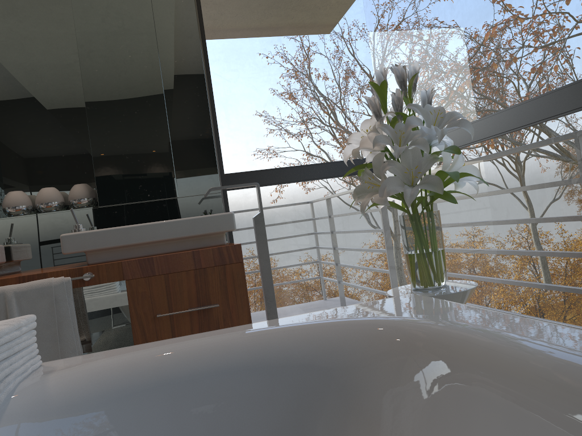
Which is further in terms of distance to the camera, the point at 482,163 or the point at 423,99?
the point at 482,163

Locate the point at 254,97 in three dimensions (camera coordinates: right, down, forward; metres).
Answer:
(-0.39, -1.22, 5.33)

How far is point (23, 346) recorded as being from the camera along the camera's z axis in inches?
45.1

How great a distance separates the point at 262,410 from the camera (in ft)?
3.89

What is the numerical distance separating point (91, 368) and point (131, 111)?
5.67 ft

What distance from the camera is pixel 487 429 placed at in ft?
2.81

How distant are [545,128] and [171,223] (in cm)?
1096

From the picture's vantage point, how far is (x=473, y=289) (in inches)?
64.1

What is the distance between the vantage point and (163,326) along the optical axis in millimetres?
2155

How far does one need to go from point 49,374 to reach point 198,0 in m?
2.22

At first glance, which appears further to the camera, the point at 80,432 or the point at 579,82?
the point at 579,82

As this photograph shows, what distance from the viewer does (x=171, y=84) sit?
2677 mm

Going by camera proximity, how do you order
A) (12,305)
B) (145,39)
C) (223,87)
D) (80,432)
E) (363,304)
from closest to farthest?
1. (80,432)
2. (363,304)
3. (12,305)
4. (145,39)
5. (223,87)

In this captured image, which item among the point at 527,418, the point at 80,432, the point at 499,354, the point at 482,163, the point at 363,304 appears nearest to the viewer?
the point at 527,418

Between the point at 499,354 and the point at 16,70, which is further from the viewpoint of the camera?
the point at 16,70

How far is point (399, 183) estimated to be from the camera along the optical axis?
1.62 metres

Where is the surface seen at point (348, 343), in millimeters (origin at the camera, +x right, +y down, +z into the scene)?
(137, 312, 1208)

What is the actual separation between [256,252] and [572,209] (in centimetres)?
290

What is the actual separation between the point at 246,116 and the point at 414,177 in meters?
3.96

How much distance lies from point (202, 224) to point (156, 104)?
78cm

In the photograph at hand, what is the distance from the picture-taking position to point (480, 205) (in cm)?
411

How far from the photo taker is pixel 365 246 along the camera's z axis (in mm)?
5490

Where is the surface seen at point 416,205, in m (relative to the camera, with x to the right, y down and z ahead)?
(0.42, -0.02, 1.67)
